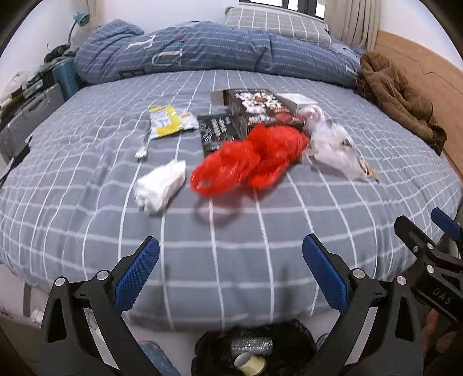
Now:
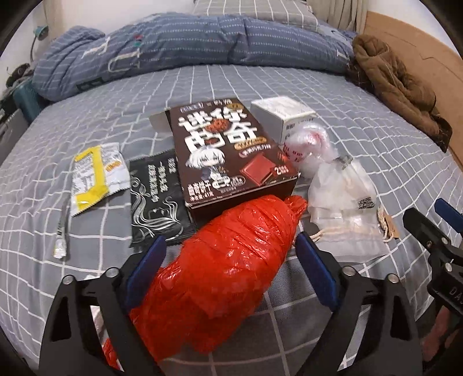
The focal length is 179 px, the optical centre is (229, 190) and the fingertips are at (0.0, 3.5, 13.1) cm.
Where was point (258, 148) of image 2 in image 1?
[282, 110]
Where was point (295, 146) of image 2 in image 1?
[303, 113]
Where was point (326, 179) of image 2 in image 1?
[320, 129]
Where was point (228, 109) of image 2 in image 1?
[264, 94]
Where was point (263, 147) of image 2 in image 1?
[285, 110]
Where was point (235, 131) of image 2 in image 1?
[270, 102]
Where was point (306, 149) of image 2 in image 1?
[309, 115]
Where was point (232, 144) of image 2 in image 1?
[268, 107]
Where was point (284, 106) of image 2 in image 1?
[298, 98]
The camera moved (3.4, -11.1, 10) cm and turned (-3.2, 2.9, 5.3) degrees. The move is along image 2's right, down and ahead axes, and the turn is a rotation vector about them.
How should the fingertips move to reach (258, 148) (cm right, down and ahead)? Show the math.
Same point in image 1: (282, 110)
Lens distortion: too large to triangulate
Depth ≈ 15.0 cm
Right of the camera = (x - centre x) * depth / focal length = (258 - 229) * 15.0 / 179 = 2.4 cm
Down from the camera = (y - centre y) * depth / focal length = (148 - 190) * 15.0 / 179 = -3.5 cm
From the fingertips = (right, down, depth) - fingertips = (2.4, -3.5, 15.0) - (0.0, 3.5, 13.1) = (2.4, -7.0, 1.9) cm
Between the fingers? no
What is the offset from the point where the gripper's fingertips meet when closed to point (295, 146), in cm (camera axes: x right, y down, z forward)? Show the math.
Same point in image 1: (303, 113)
Lens distortion: too large to triangulate
Depth ≈ 16.0 cm
Right of the camera ≈ 6.3 cm
Down from the camera ≈ -4.2 cm
From the fingertips = (right, down, depth) - fingertips = (6.3, -4.2, 16.0) - (0.0, 3.5, 13.1) = (6.3, -7.7, 2.9) cm
Between the fingers? no
